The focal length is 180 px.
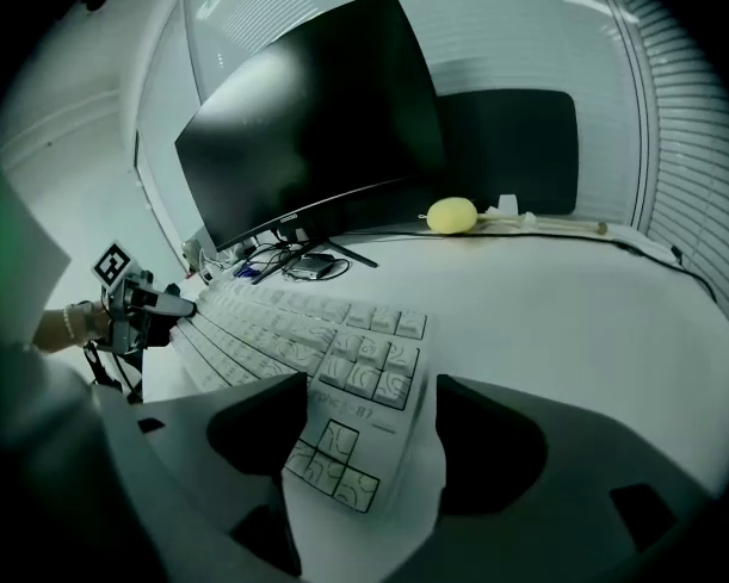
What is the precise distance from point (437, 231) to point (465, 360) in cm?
24.8

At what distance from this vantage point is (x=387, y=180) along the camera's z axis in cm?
26.4

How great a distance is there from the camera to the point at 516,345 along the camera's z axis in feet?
0.40

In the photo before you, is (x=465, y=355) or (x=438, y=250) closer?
(x=465, y=355)

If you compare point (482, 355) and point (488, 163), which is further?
point (488, 163)

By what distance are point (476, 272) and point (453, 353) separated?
124 mm

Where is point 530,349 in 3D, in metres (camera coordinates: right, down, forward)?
(0.135, 0.048, 0.112)

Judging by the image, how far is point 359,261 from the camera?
0.33 meters

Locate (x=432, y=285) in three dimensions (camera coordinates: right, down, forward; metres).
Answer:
(0.084, -0.007, 0.215)

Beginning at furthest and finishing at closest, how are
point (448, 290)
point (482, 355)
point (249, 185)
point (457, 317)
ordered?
1. point (249, 185)
2. point (448, 290)
3. point (457, 317)
4. point (482, 355)

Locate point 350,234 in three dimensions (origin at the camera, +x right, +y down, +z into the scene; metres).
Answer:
(-0.037, -0.148, 0.454)

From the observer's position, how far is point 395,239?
1.171 feet

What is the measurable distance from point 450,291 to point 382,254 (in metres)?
0.16

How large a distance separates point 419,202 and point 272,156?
0.31 m

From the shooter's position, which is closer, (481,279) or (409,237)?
(481,279)

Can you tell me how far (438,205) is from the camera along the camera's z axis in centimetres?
28.7

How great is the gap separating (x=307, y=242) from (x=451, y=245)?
383mm

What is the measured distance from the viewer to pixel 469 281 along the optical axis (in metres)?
0.20

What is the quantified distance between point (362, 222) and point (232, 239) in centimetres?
35.1

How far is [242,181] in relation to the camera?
317mm

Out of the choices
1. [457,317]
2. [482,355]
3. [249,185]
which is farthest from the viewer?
[249,185]

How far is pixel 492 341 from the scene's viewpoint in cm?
13.3

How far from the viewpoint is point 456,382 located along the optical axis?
0.07 metres
